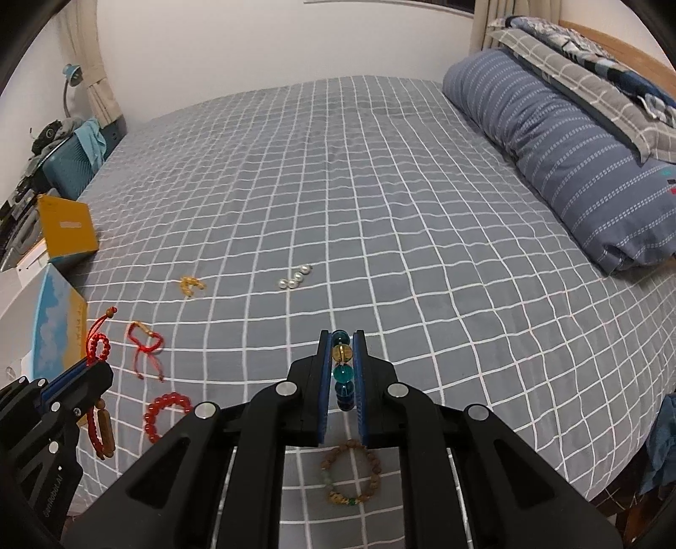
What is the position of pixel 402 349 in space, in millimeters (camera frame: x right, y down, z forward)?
(59, 76, 255)

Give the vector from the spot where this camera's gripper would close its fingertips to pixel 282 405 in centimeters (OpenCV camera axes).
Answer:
(-2.0, 0.3, -5.9)

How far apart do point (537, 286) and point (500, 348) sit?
116mm

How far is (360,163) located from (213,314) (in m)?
0.411

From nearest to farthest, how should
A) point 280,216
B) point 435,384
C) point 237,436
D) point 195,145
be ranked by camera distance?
point 237,436, point 435,384, point 280,216, point 195,145

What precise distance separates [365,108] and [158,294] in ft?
2.515

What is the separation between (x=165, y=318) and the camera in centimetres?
28.0

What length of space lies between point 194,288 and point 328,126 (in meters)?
0.565

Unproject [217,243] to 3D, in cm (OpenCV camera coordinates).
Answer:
(-19.5, -4.8, 36.5)

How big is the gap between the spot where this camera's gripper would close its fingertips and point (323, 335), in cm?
2.0

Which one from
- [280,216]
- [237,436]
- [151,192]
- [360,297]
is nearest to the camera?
[237,436]

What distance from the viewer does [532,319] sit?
0.858 ft

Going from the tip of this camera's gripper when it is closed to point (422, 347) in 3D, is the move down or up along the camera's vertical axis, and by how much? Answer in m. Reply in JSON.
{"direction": "down", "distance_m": 0.038}

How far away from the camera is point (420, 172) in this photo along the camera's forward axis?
19.10 inches

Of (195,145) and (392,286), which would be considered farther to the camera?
(195,145)

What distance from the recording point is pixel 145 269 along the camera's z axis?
0.336 metres

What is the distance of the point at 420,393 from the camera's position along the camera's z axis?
7.5cm

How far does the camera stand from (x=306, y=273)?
1.049ft

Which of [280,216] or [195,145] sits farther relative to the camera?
[195,145]

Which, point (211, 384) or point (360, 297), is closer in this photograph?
point (211, 384)

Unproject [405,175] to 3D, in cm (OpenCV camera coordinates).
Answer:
(12.0, -19.8, 47.9)

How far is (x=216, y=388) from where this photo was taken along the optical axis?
22.9 centimetres

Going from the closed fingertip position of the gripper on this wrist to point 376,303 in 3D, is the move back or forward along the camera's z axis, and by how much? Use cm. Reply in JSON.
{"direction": "forward", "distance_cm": 16.0}

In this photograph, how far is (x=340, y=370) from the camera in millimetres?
115

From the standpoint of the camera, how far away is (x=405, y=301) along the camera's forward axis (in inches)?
11.41

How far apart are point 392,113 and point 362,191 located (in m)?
0.461

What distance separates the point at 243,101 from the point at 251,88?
0.437ft
